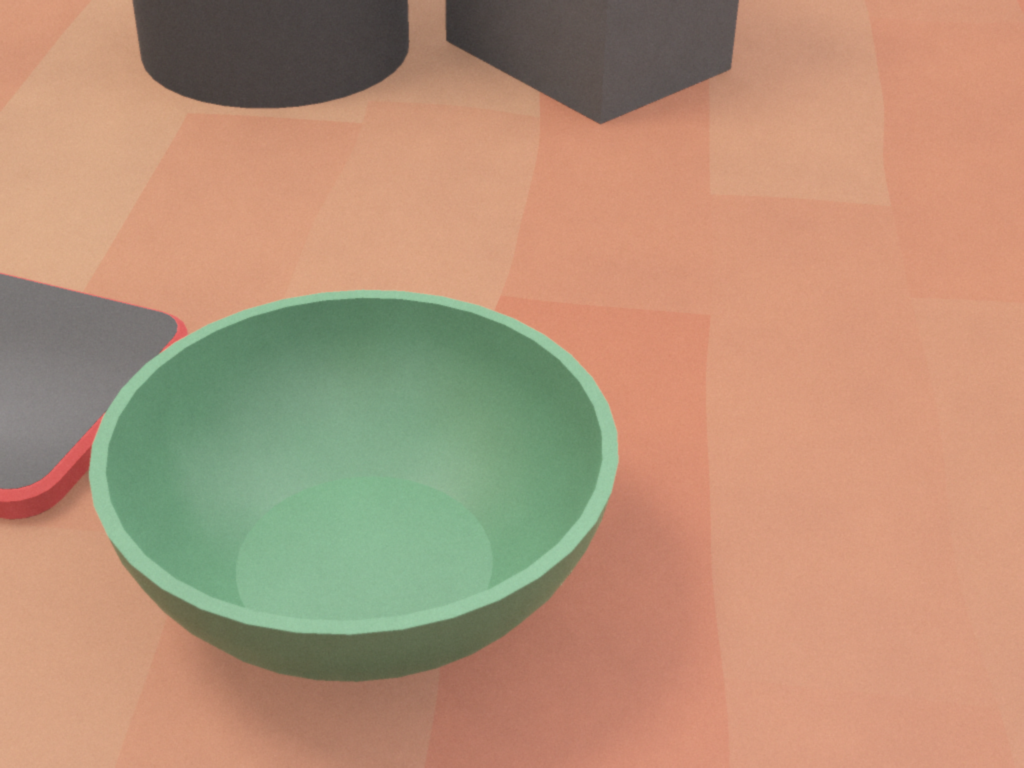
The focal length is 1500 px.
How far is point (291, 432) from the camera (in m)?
0.32
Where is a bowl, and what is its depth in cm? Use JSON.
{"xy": [355, 480], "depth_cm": 32.1}
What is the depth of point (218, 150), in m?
0.44
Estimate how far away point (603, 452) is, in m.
0.28
